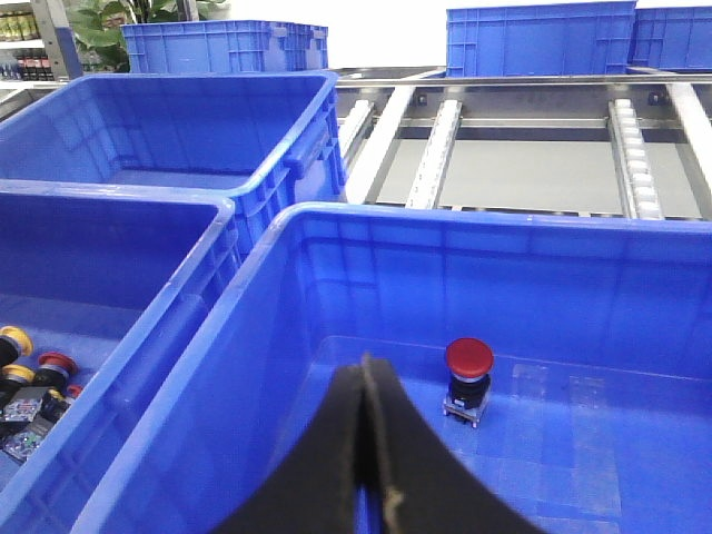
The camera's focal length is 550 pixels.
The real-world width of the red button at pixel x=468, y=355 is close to 0.037 m.
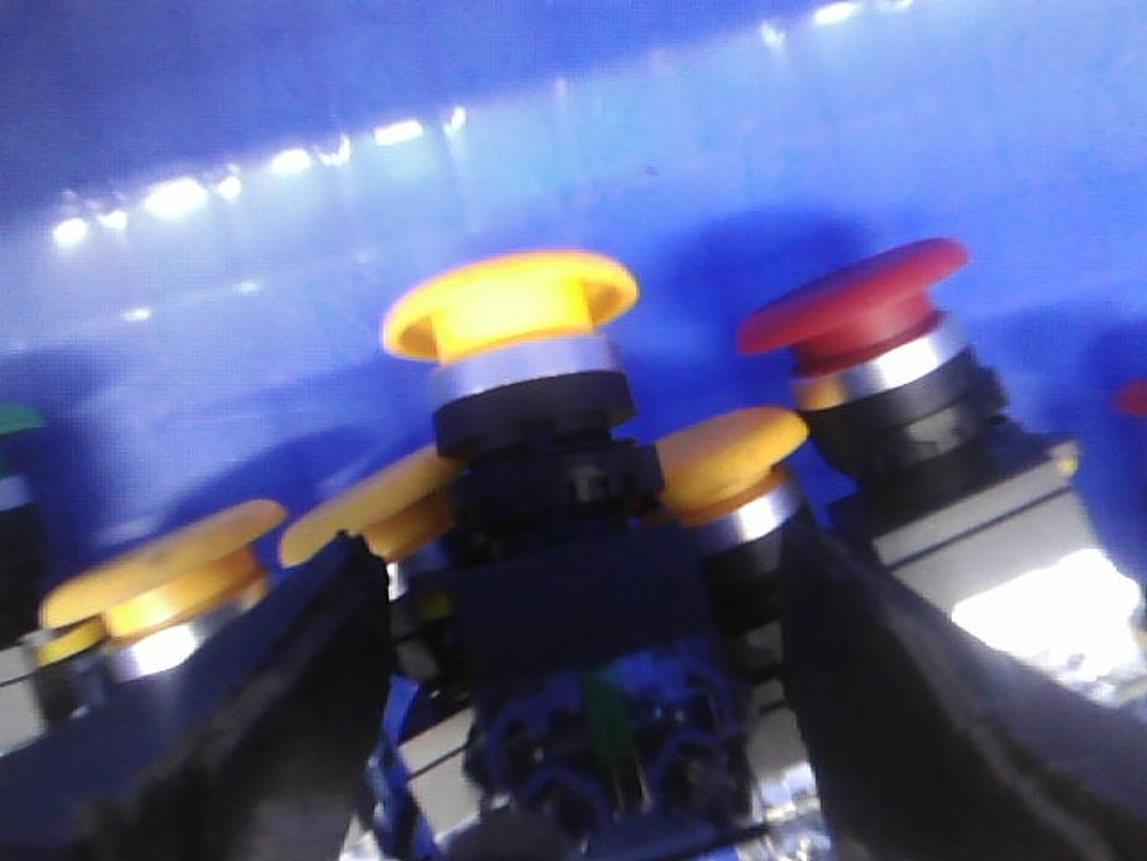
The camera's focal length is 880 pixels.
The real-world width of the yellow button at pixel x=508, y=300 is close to 0.011 m.
